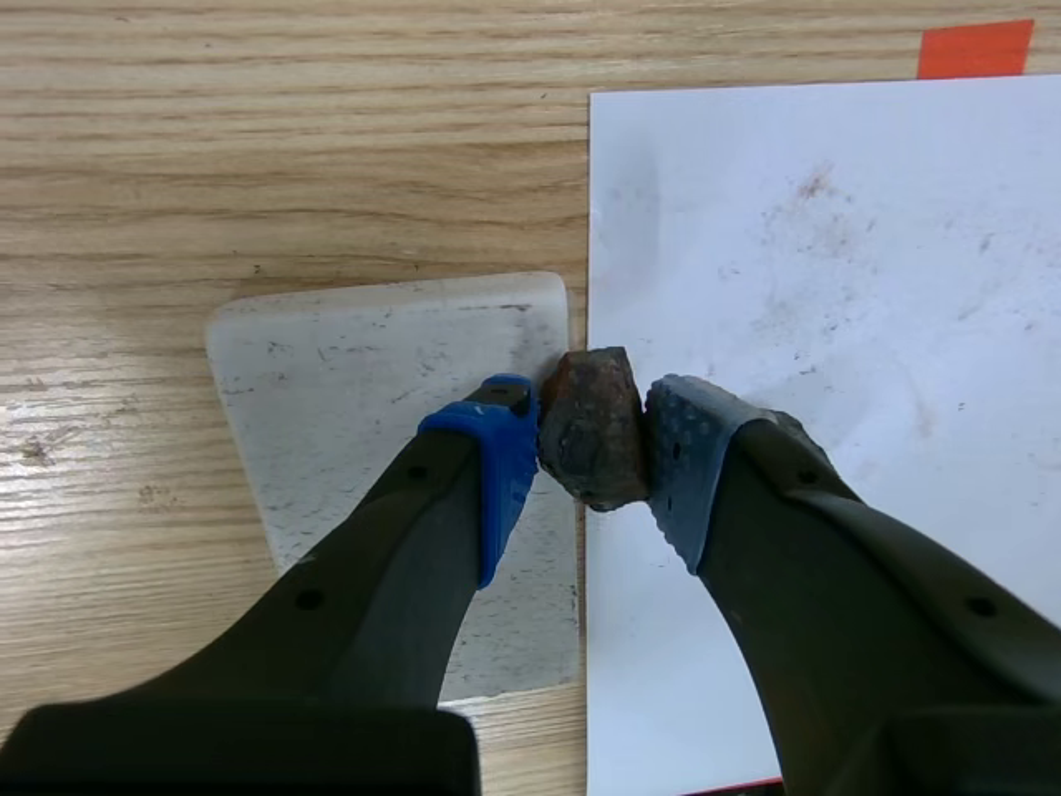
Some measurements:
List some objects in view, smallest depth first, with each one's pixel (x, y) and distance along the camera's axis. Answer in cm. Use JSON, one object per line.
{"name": "orange tape piece", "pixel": [982, 48], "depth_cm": 11.4}
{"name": "white paper sheet", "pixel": [877, 266], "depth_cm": 13.1}

